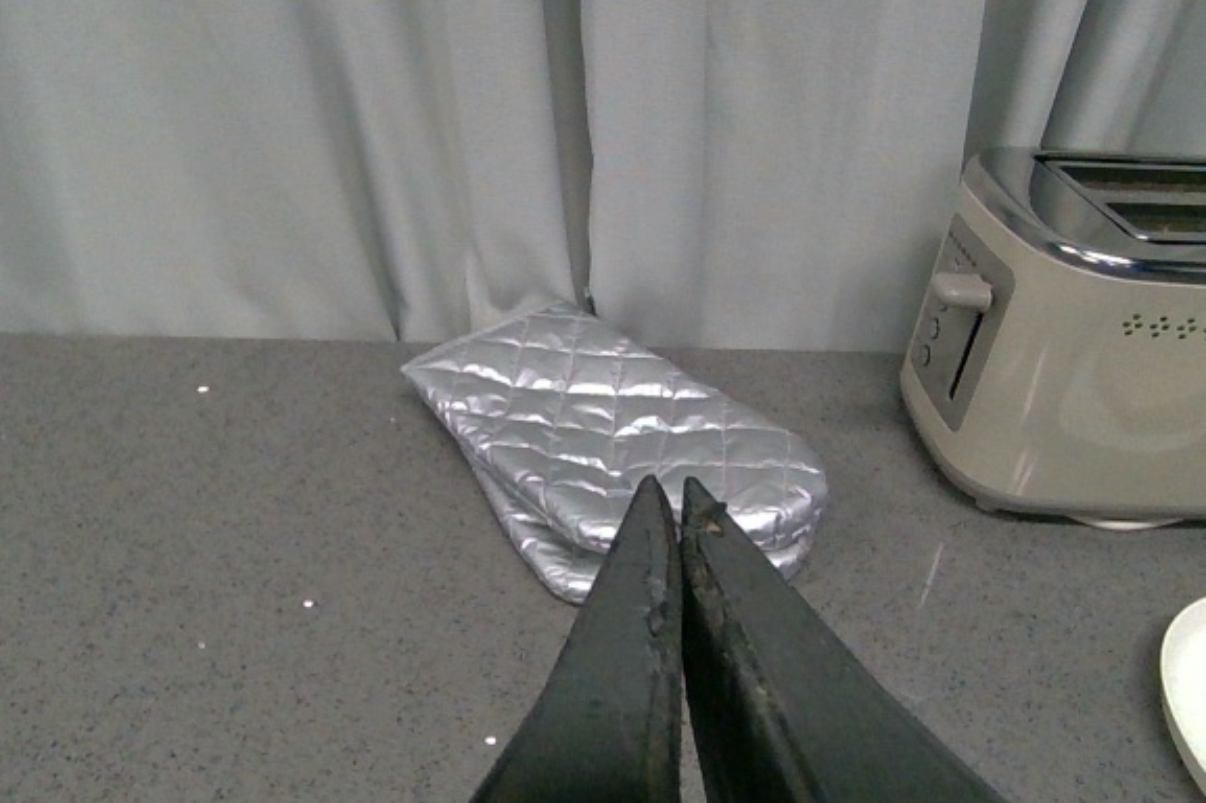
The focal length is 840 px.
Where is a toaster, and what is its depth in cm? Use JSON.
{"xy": [1073, 375], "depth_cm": 44.3}
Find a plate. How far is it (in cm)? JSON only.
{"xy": [1202, 657], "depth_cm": 41.7}
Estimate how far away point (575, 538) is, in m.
0.430
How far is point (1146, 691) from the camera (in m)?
0.411
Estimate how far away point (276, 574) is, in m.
0.457
